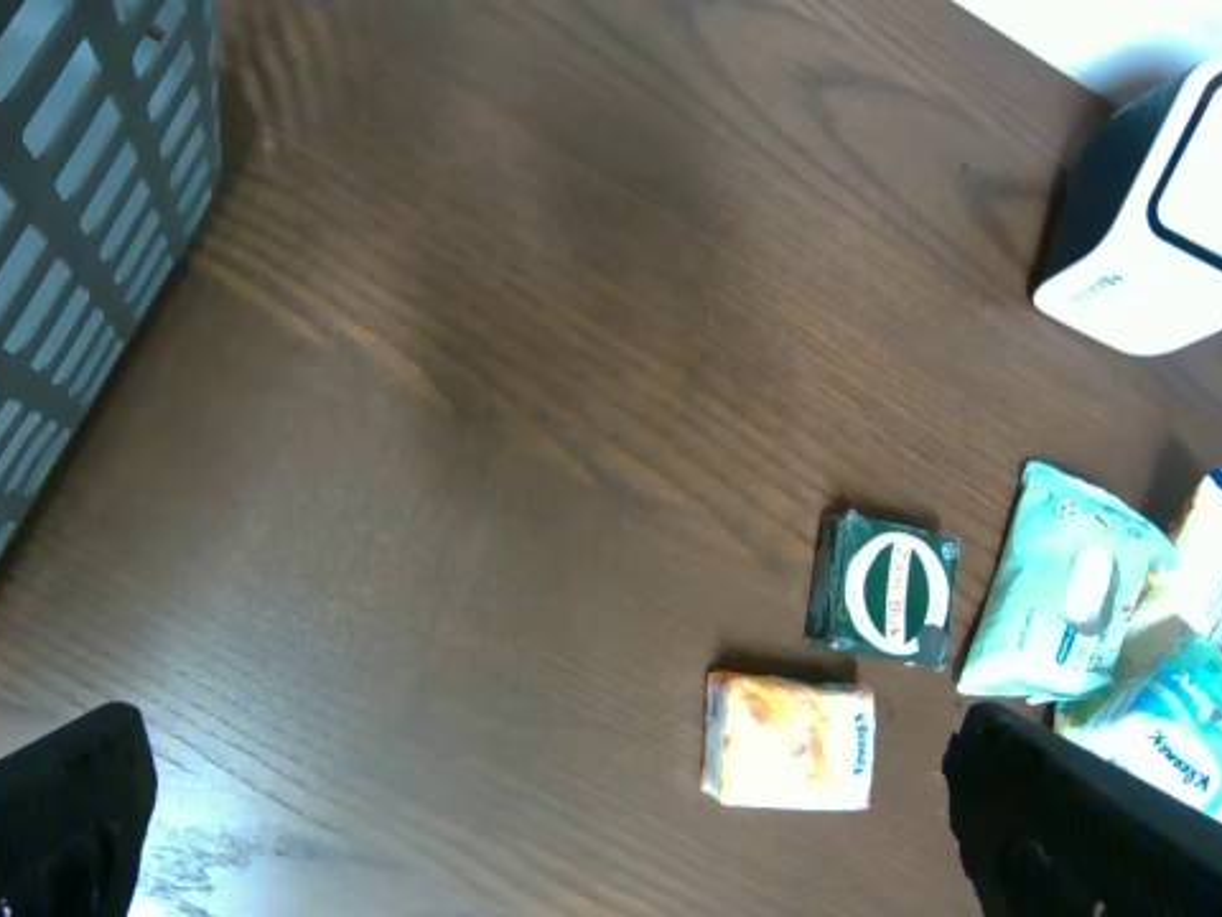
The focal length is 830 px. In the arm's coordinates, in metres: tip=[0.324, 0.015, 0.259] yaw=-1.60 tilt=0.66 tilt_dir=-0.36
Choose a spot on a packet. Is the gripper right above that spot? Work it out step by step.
Packet: pixel (1083, 551)
Spot straight below the gripper: (382, 640)
Gap right in the image ≈ 0.328 m
Gap up in the image ≈ 0.043 m
Image right, in the arm's axes = (cos(yaw), sin(yaw)) = (cos(-1.60), sin(-1.60)) = (-0.029, -1.000)
Image up, in the arm's axes = (-sin(yaw), cos(yaw)) = (1.000, -0.029)
Move = gap right × image right + gap up × image up = 0.328 × (-0.029, -1.000) + 0.043 × (1.000, -0.029) = (0.033, -0.329) m
New position = tip + move = (0.324, 0.015) + (0.033, -0.329) = (0.357, -0.314) m
Length of the move = √(0.033² + (-0.329)²) = 0.331 m
Lined up (within 0.02 m)? 0.331 ≥ 0.02, so no
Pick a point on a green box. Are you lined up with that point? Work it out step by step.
Green box: pixel (879, 599)
Spot straight below the gripper: (382, 640)
Gap right in the image ≈ 0.222 m
Gap up in the image ≈ 0.018 m
Image right, in the arm's axes = (cos(yaw), sin(yaw)) = (cos(-1.60), sin(-1.60)) = (-0.029, -1.000)
Image up, in the arm's axes = (-sin(yaw), cos(yaw)) = (1.000, -0.029)
Move = gap right × image right + gap up × image up = 0.222 × (-0.029, -1.000) + 0.018 × (1.000, -0.029) = (0.012, -0.223) m
New position = tip + move = (0.324, 0.015) + (0.012, -0.223) = (0.336, -0.208) m
Length of the move = √(0.012² + (-0.223)²) = 0.223 m
Lined up (within 0.02 m)? 0.223 ≥ 0.02, so no
